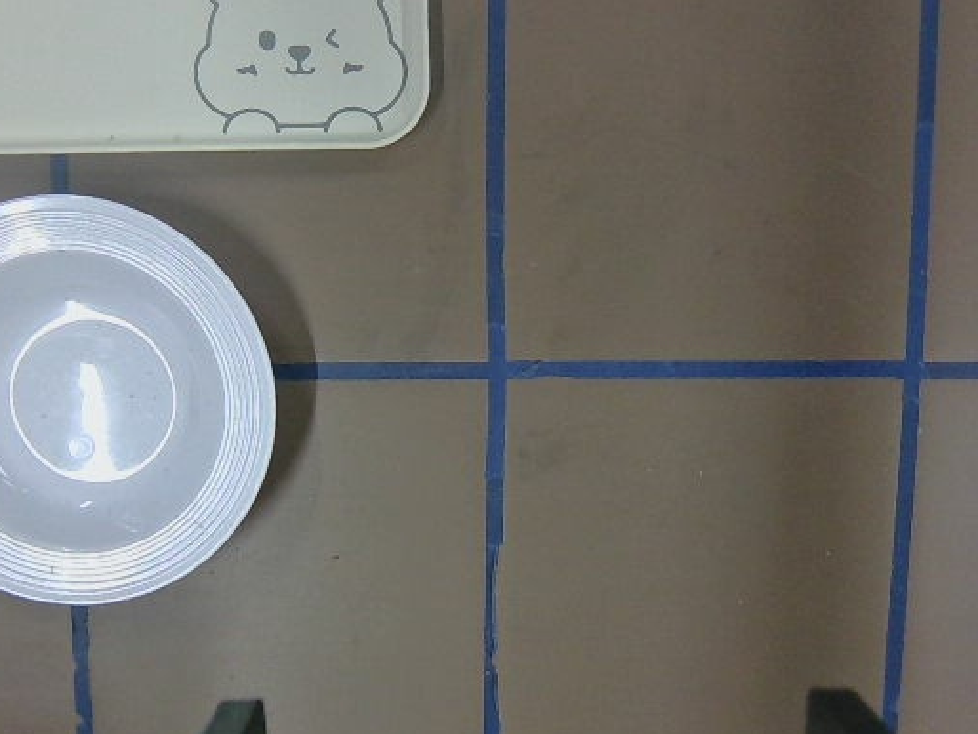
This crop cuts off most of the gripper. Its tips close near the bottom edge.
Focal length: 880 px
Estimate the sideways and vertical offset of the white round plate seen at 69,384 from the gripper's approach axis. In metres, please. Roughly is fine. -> Left: 0.24 m and up: 0.03 m
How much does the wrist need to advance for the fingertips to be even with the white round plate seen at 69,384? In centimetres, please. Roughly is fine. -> 34 cm
